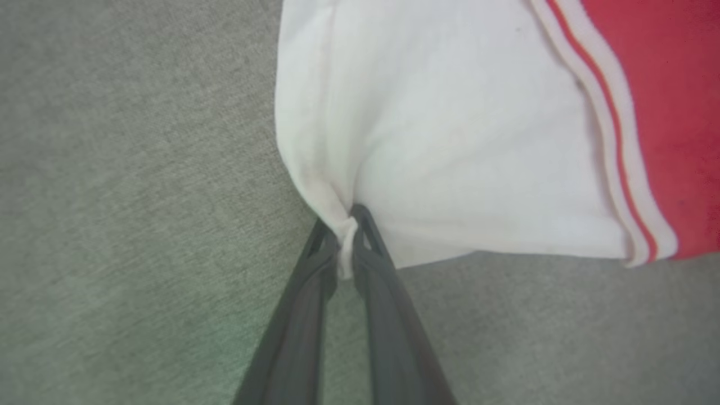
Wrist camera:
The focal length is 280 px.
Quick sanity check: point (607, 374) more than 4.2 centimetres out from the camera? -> yes
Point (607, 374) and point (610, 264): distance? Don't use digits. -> five centimetres
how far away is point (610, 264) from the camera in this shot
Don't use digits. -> ten centimetres
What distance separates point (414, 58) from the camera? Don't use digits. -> nine centimetres
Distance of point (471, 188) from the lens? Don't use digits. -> nine centimetres
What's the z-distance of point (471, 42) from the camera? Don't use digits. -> ten centimetres
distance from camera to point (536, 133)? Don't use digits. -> ten centimetres
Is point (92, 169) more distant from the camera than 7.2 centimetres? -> yes
